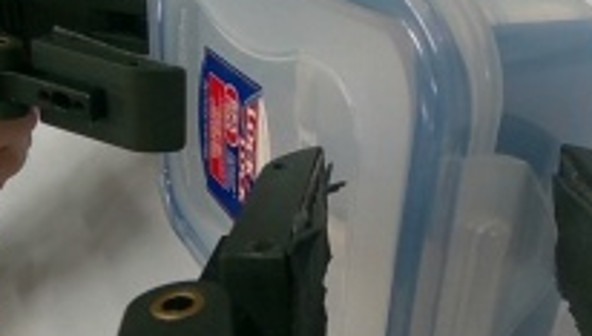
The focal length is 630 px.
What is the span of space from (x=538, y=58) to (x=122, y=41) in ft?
0.538

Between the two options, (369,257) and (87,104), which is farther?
(87,104)

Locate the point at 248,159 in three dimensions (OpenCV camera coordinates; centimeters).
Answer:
(-1.1, -0.2, 15.5)

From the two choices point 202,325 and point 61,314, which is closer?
point 202,325

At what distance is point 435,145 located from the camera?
7.5 cm

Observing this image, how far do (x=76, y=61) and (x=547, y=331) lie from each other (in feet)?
0.427

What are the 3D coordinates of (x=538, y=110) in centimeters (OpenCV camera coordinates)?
(3.7, -0.9, 9.1)

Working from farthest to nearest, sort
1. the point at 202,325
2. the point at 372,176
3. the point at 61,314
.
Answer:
1. the point at 61,314
2. the point at 372,176
3. the point at 202,325

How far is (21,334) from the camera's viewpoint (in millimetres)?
296

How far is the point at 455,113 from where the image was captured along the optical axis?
0.241 feet

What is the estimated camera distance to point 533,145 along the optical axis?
91 millimetres

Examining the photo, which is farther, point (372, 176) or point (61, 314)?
point (61, 314)

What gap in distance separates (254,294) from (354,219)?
3.0 centimetres

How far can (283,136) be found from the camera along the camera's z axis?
12.8cm

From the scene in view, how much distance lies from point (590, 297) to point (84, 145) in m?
0.314

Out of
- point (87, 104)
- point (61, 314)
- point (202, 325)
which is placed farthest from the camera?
point (61, 314)

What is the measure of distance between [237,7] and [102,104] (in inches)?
1.89

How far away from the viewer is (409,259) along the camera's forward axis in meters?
0.083

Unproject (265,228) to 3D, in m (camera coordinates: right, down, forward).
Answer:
(-0.003, 0.007, 0.074)

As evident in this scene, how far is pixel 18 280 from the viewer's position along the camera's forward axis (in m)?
0.325

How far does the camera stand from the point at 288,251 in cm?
6.9

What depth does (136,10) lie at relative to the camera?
217 mm

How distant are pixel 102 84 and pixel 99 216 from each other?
0.153 m
